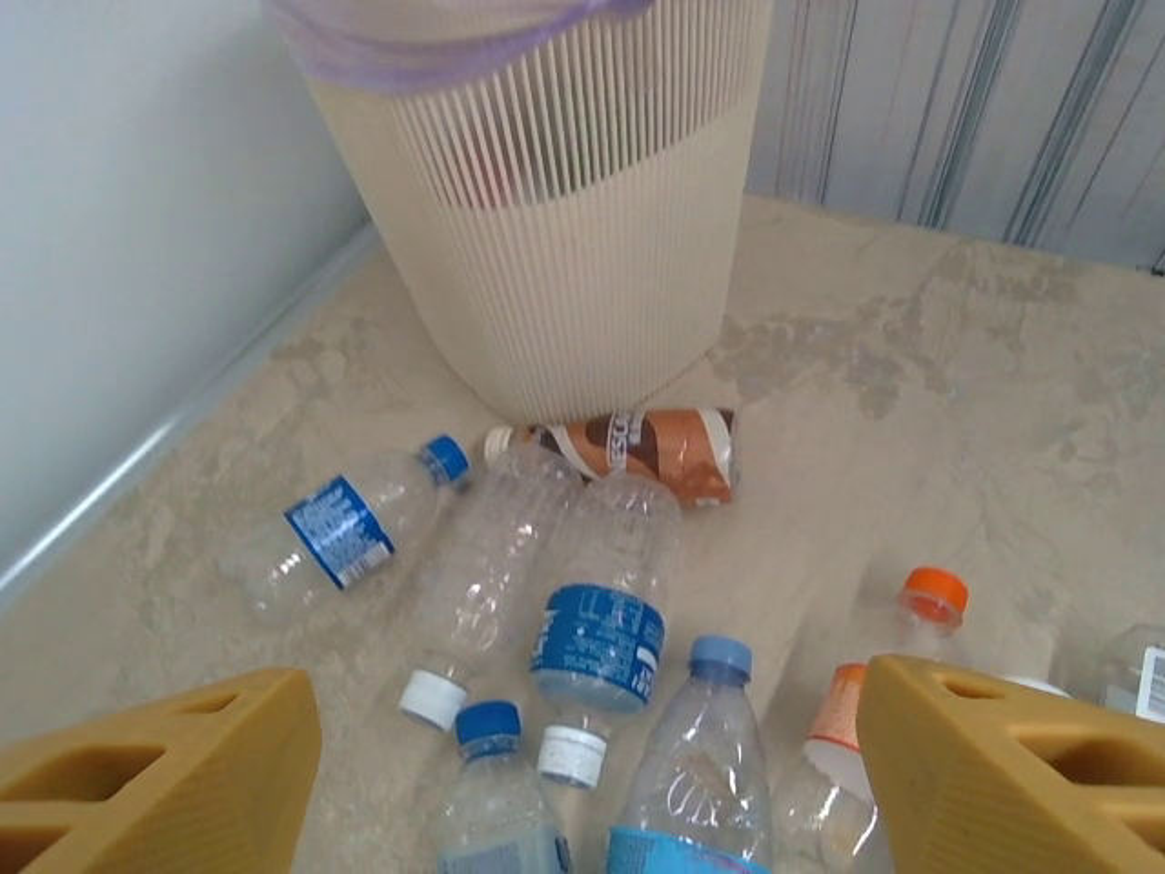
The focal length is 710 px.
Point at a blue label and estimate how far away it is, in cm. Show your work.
Pixel: (346, 530)
Edges: (314, 495), (368, 571)
Apparent size = √((368 − 314)² + (571 − 495)²) = 93 px
Physical size ≈ 5.7 cm
Distance from the camera = focal length × physical size ÷ apparent size = 710 × 5.7 ÷ 93 = 43.5 cm
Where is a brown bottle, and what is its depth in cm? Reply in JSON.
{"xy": [654, 454], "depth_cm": 41.9}
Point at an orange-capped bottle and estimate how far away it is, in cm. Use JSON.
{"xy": [927, 609], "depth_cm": 36.3}
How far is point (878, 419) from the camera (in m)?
0.484
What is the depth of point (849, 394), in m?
0.500
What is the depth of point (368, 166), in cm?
36.8
